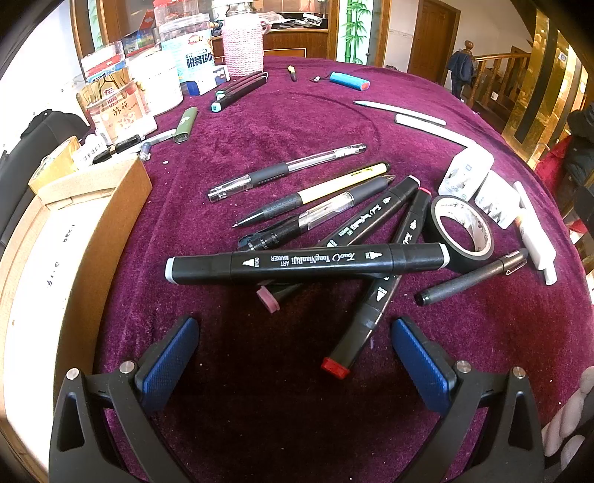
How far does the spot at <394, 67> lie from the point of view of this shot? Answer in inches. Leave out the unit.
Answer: 118
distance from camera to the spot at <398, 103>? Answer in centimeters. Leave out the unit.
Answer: 29
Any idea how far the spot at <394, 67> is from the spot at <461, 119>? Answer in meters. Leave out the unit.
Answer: 4.50
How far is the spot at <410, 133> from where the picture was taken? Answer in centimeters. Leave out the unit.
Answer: 23
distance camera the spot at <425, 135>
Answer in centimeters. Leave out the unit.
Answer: 23
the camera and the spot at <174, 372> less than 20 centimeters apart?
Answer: Yes
